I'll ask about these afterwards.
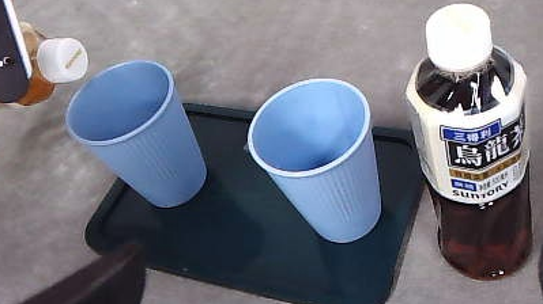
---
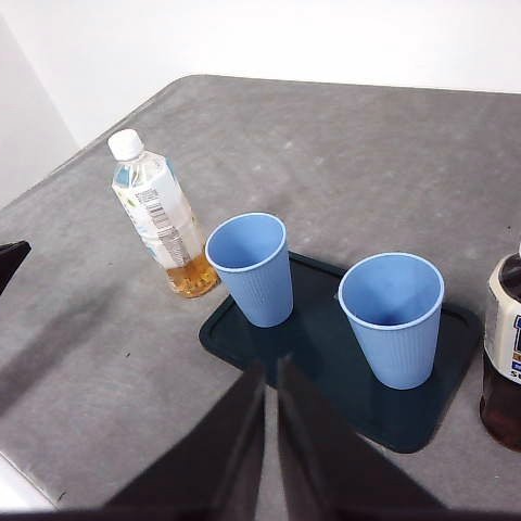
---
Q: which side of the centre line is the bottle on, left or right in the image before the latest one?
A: Right.
